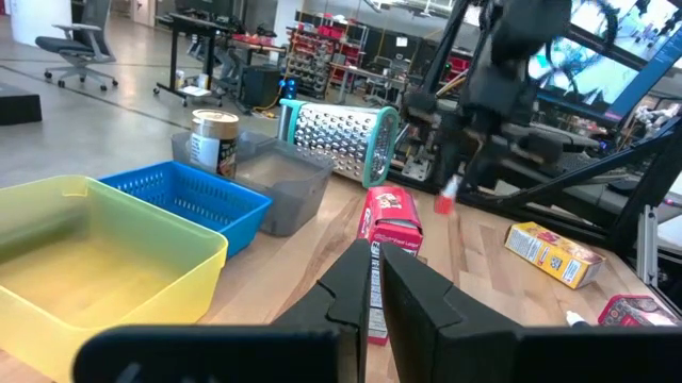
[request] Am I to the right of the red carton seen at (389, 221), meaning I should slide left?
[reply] no
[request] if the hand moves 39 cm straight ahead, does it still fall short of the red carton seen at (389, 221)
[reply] no
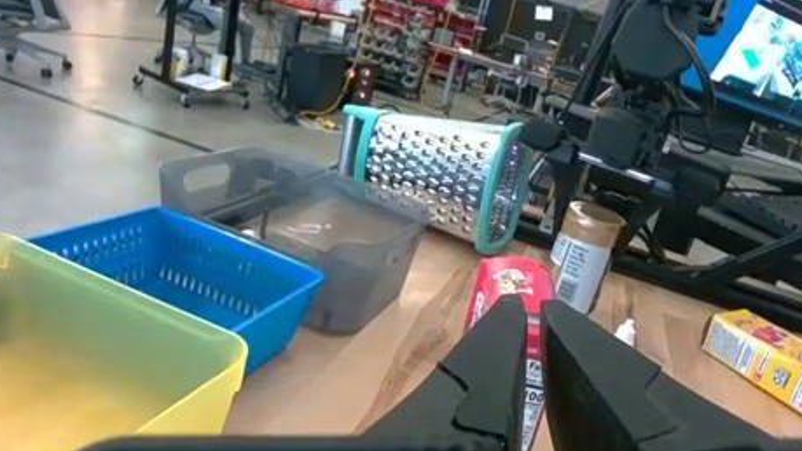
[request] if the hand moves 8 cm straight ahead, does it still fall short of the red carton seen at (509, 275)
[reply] yes
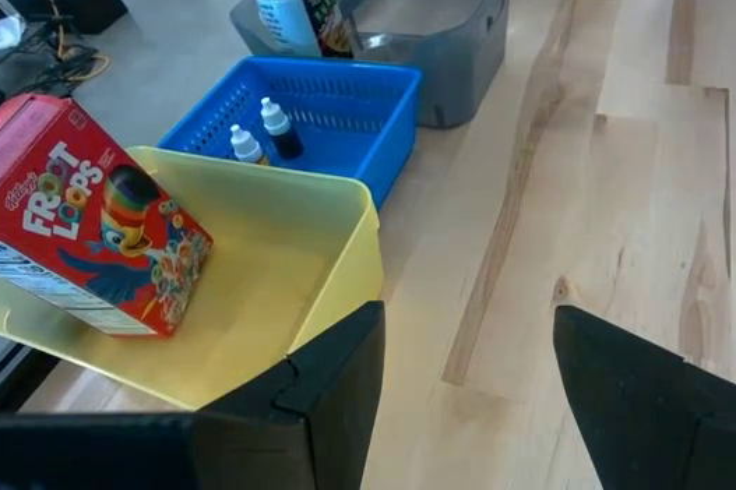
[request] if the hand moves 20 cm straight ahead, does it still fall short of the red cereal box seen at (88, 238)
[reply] no
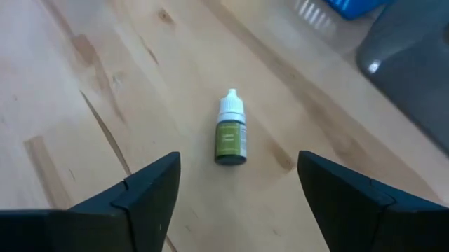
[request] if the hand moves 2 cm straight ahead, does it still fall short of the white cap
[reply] yes
